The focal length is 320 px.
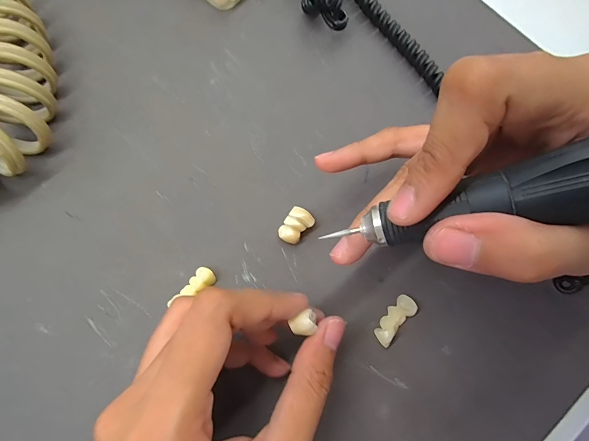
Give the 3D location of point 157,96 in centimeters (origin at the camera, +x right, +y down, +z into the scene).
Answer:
(-8.3, -7.5, 19.7)

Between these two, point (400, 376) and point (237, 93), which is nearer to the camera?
point (400, 376)

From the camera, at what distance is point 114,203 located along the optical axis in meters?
0.185

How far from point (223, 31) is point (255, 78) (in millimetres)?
39

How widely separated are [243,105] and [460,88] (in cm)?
14.0

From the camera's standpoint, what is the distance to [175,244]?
0.595ft

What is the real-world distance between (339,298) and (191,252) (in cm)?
8.5

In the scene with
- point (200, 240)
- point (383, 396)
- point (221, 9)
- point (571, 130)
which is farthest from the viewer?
point (221, 9)

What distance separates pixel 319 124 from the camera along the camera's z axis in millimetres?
194

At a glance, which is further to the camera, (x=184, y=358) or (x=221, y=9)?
(x=221, y=9)

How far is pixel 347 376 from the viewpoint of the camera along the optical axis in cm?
16.0

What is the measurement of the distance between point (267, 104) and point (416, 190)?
0.419 feet

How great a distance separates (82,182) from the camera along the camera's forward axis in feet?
0.617

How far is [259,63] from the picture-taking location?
20.3 cm

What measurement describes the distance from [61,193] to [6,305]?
66 mm

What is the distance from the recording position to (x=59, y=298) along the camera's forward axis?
0.571 ft

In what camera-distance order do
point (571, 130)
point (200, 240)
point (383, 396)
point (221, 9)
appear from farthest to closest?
point (221, 9) → point (200, 240) → point (383, 396) → point (571, 130)

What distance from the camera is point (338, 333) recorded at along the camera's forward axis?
0.453ft

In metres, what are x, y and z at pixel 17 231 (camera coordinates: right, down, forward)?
(-0.155, 0.006, 0.181)

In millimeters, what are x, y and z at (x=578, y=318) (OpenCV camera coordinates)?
(149, 52, 167)

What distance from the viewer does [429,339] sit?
169mm

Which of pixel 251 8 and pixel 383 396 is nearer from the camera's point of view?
pixel 383 396
